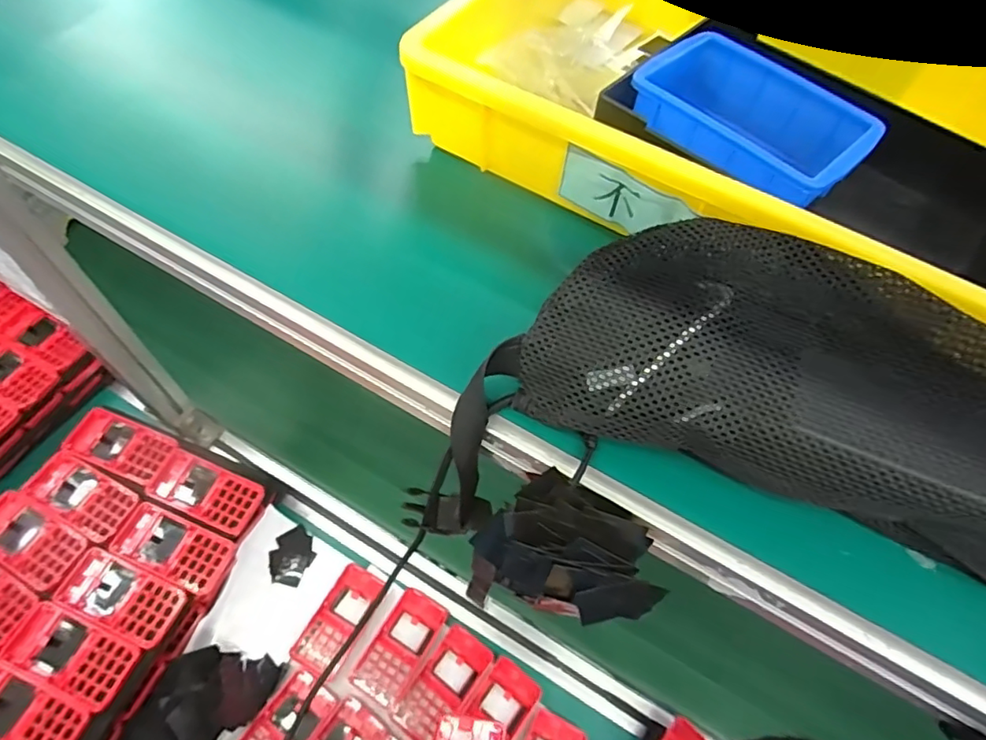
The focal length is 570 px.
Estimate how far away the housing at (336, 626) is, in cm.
67.9
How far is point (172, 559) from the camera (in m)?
0.63
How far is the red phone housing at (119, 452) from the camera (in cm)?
68.6
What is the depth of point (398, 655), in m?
0.66
